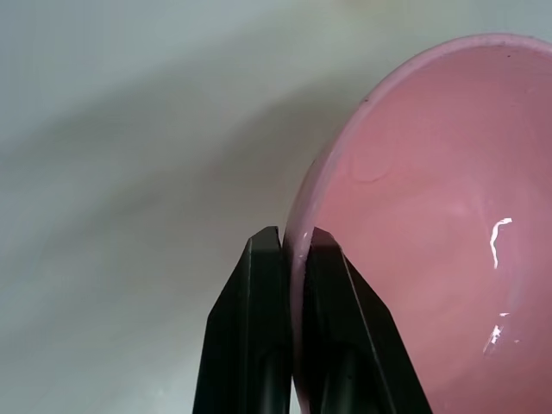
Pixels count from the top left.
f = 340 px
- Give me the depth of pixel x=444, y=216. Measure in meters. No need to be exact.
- It's about 0.15 m away.
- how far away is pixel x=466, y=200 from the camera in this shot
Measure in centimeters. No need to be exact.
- That's 15 cm.
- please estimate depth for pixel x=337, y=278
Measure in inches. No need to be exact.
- 3 in, roughly.
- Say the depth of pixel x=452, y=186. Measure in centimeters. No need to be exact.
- 14 cm, roughly.
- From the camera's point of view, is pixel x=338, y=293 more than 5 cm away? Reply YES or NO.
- YES
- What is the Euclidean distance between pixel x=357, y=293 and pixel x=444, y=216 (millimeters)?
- My estimate is 98 mm.
